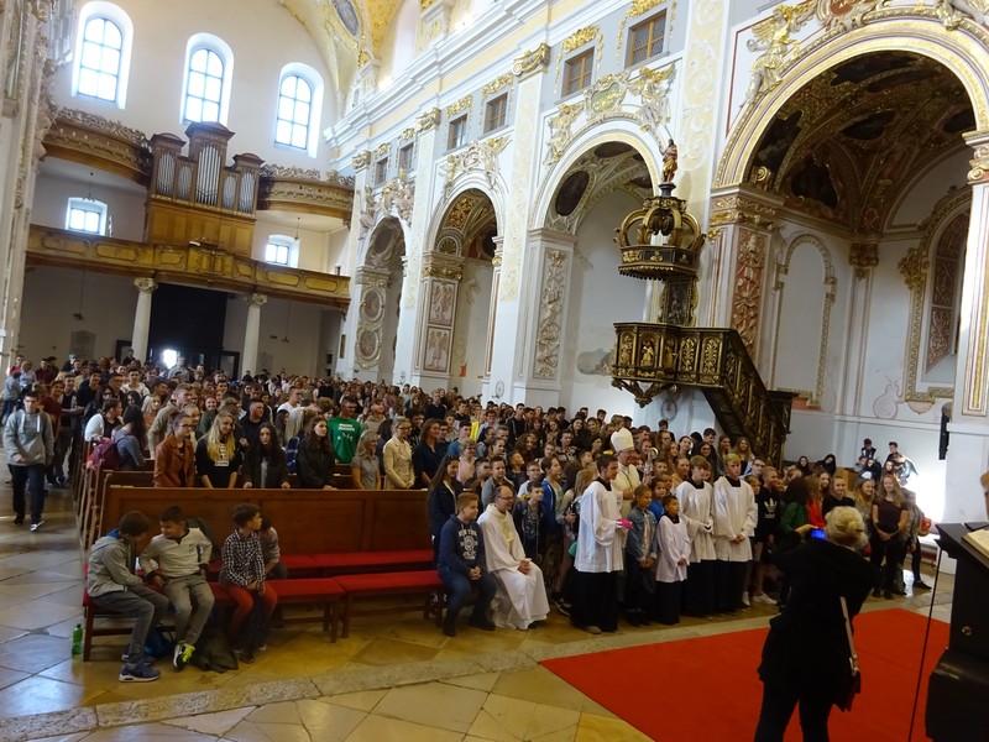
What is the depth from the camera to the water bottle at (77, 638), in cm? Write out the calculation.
Edges: (78, 623), (76, 656)
True size across the view ≈ 20.5 cm
Apparent size = √((78 − 76)² + (656 − 623)²) = 33 px
Focal length ≈ 720 px
Distance from the camera = focal length × true size ÷ apparent size = 720 × 20.5 ÷ 33 = 447.3 cm
